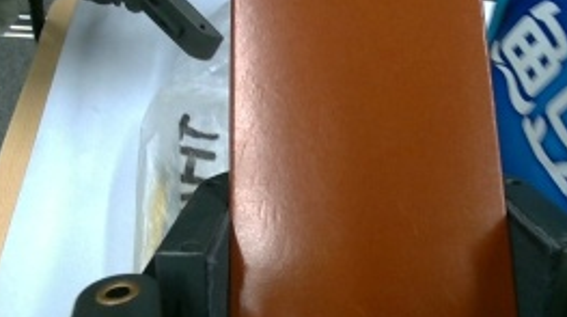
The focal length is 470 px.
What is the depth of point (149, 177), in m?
0.247
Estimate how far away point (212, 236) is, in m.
0.073
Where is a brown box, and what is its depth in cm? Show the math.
Pixel: (358, 162)
Opposite edges: (231, 172), (501, 172)
Size in the image = 501 - 231 = 270 px
Physical size ≈ 4.8 cm
Distance from the camera = focal length * physical size / size in the image = 470 * 4.8 / 270 = 8.4 cm
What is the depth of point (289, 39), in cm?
8.6
